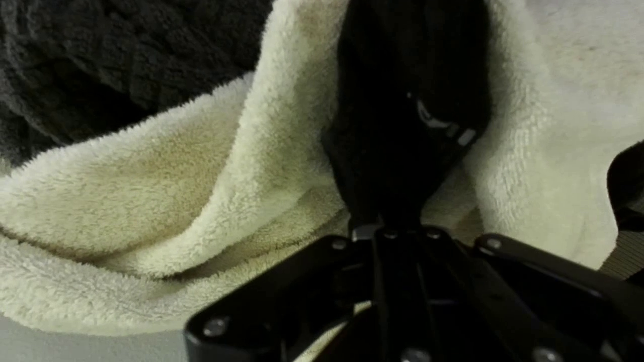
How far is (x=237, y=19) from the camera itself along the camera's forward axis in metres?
0.198

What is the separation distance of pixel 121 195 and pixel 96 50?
0.226 ft

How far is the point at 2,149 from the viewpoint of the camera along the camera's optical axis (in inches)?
7.73

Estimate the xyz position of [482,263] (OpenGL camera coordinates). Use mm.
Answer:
(44, -23, -104)

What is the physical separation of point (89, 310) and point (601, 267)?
61.3cm

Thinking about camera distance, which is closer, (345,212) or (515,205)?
(515,205)

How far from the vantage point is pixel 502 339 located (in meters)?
0.075

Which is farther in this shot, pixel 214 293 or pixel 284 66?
pixel 214 293

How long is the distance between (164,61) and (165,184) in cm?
6.0

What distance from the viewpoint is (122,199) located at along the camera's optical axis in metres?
0.186

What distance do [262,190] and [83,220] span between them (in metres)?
0.097

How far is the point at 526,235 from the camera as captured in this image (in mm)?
203

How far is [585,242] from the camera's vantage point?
10.59 inches

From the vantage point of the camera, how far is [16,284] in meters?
0.187

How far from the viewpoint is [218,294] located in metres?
0.205

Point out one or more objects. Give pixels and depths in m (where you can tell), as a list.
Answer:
- cream towel [274,146]: 0.170 m
- black sock [402,116]

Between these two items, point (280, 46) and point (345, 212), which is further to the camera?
point (345, 212)

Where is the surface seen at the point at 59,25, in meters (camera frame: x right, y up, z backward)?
(-0.113, 0.067, -0.158)
